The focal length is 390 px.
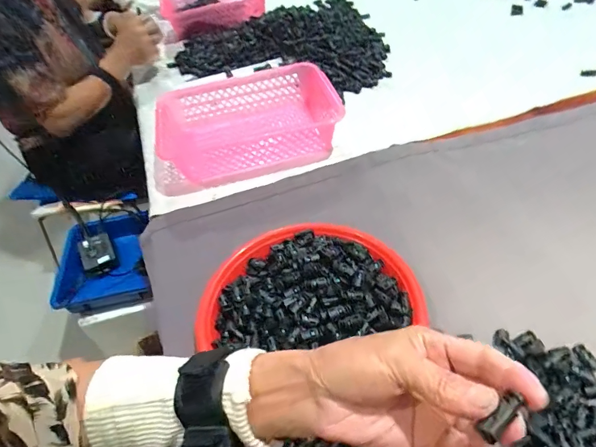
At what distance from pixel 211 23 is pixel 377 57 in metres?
0.517

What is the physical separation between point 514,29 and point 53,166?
4.140 ft

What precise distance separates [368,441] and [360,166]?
460 millimetres

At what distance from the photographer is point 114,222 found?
102.7cm

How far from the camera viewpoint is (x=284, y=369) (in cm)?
25.1

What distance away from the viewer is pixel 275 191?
24.90 inches

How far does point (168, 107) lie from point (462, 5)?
37.30 inches

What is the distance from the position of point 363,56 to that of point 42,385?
81.9 centimetres

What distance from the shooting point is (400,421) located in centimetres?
23.2

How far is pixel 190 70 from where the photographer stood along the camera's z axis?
0.973m

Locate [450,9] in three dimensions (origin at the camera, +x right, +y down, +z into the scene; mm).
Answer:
(456, -642, 1179)

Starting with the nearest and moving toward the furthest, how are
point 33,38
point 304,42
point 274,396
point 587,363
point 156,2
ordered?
point 274,396 → point 587,363 → point 33,38 → point 304,42 → point 156,2

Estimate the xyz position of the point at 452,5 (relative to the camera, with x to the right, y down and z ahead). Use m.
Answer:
(0.461, -0.652, 1.176)

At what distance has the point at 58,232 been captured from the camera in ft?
3.383

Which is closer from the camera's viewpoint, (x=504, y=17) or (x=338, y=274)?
(x=338, y=274)

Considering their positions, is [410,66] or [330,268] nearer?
[330,268]

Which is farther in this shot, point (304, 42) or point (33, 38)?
point (304, 42)

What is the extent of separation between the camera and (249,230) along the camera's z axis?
24.46 inches

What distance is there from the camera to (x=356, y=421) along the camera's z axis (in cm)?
22.8

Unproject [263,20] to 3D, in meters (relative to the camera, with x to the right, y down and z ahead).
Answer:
(-0.090, -0.530, 1.025)

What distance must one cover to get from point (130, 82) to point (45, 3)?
29.6 centimetres

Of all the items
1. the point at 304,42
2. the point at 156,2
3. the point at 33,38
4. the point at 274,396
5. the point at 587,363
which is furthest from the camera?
the point at 156,2

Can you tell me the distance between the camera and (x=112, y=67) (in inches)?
41.74
